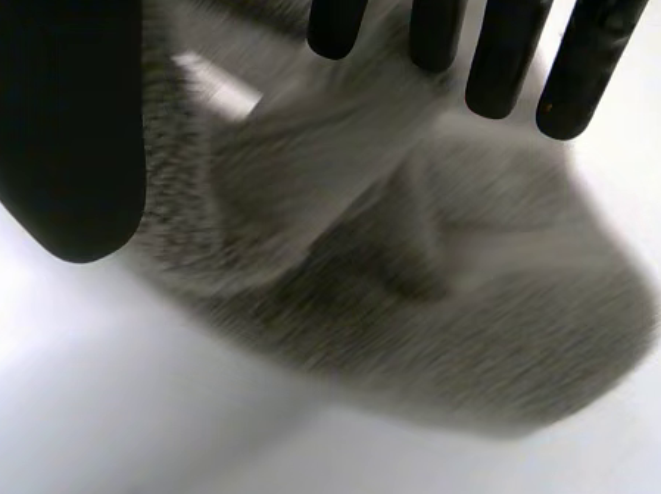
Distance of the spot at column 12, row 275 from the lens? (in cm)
Roughly 19.2 cm.
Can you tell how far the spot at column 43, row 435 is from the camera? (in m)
0.179 m, roughly.
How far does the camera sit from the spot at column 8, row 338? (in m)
Around 0.186 m.
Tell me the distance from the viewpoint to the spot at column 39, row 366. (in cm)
Roughly 18.5 cm from the viewpoint.
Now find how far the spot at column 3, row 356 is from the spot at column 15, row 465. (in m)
Estimated: 0.032 m.
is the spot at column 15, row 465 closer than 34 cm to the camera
yep
